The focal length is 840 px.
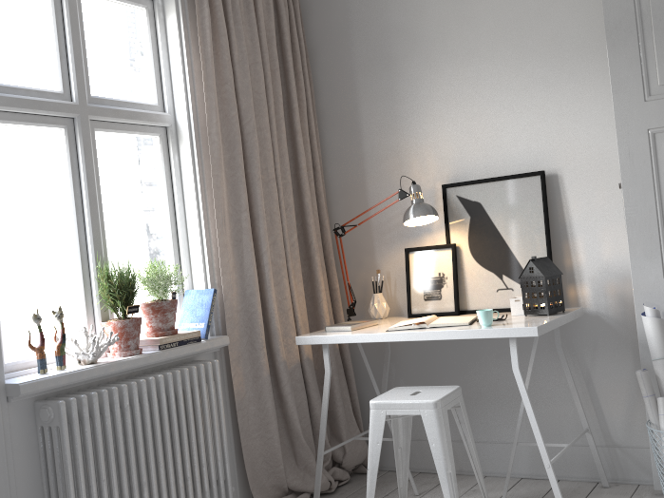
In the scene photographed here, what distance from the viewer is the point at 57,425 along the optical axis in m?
2.80

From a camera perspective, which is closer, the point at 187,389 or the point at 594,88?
the point at 187,389

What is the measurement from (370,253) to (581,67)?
1.34 metres

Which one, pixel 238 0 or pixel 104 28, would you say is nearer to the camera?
pixel 104 28

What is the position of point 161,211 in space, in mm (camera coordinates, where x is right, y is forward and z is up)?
(-740, 3641, 163)

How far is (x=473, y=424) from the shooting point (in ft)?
13.2

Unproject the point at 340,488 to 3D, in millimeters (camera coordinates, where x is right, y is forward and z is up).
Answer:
(41, 4048, -1145)

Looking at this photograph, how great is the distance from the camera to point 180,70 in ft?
12.0

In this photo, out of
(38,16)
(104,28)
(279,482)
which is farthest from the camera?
(279,482)

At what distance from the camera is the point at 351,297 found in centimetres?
412

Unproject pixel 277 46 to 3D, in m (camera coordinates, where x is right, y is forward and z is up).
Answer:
(-0.27, 4.18, 1.01)

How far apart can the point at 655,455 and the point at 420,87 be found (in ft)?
6.42

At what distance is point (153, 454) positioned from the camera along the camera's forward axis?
10.3 ft

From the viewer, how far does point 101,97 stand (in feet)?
11.1

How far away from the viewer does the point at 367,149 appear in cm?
424

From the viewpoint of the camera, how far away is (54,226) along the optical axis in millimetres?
3144

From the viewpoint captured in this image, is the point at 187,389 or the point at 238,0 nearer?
the point at 187,389

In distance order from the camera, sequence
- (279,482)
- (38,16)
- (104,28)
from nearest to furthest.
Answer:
(38,16), (104,28), (279,482)

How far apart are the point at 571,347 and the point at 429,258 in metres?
0.76

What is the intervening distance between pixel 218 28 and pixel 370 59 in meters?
0.85

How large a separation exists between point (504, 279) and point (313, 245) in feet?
3.06

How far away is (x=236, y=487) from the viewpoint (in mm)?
3687

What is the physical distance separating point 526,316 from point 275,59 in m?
1.71
